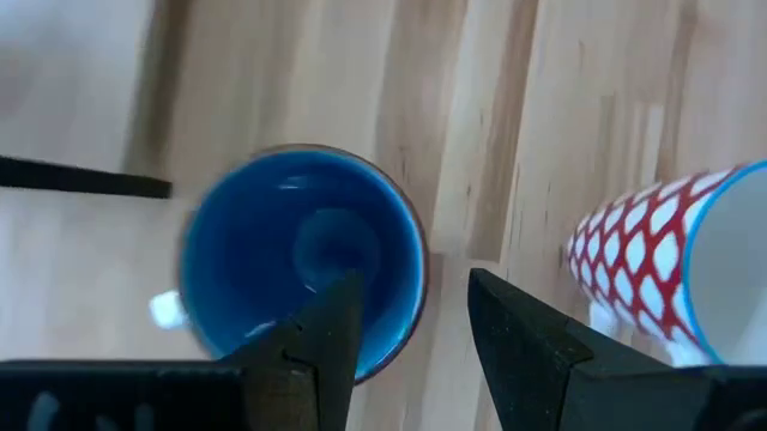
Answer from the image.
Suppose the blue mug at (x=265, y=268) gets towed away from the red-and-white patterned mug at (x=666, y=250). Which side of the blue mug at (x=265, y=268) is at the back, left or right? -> right
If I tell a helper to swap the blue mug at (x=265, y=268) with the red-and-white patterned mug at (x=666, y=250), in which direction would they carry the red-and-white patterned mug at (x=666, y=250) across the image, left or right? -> left
